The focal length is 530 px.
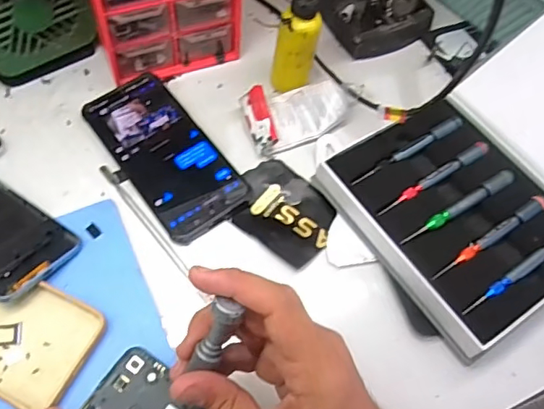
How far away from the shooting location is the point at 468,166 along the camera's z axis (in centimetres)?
44.9

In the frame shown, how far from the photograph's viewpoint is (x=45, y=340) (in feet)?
1.189

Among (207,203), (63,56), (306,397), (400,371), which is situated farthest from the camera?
(63,56)

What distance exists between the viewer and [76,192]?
0.438 m

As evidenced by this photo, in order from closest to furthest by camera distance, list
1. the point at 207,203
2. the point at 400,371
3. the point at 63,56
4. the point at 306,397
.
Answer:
1. the point at 306,397
2. the point at 400,371
3. the point at 207,203
4. the point at 63,56

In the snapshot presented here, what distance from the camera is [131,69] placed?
0.497m

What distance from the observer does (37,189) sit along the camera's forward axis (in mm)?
435

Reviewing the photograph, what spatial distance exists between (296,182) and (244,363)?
0.618ft

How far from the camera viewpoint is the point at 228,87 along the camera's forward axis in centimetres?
50.6

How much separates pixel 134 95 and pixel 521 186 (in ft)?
1.132

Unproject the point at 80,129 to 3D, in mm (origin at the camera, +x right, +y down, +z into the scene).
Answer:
(-171, -67, 467)

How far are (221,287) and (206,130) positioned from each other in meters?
0.237

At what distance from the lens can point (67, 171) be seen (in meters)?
0.448

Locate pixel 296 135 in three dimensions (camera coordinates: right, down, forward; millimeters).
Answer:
(22, -62, 476)

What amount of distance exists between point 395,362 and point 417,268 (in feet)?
0.231

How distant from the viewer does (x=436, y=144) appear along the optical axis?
464 mm

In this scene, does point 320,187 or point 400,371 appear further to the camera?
point 320,187

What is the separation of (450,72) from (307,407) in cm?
39.5

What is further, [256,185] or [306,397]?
[256,185]

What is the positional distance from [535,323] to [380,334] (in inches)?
4.73

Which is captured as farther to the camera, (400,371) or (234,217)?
(234,217)

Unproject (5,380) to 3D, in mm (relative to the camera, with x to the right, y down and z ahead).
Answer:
(-180, 119, 348)

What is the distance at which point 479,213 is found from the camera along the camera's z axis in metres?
0.428
